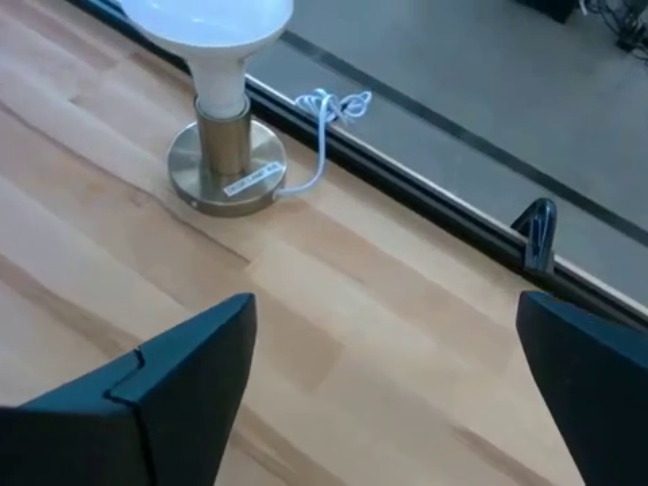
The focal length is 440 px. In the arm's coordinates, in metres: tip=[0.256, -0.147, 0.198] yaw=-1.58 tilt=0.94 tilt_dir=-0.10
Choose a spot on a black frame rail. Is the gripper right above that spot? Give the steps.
Black frame rail: at (523, 255)
Spot straight below the gripper: (332, 443)
Error right in the image ≈ 0.154 m
Error up in the image ≈ 0.146 m
Image right, in the arm's axes = (cos(yaw), sin(yaw)) = (cos(-1.58), sin(-1.58)) = (-0.009, -1.000)
Image up, in the arm's axes = (-sin(yaw), cos(yaw)) = (1.000, -0.009)
Move = error right × image right + error up × image up = 0.154 × (-0.009, -1.000) + 0.146 × (1.000, -0.009) = (0.145, -0.155) m
New position = tip + move = (0.256, -0.147) + (0.145, -0.155) = (0.401, -0.302) m
Length of the move = √(0.145² + (-0.155)²) = 0.212 m
Lined up (within 0.02 m)? 0.212 ≥ 0.02, so no
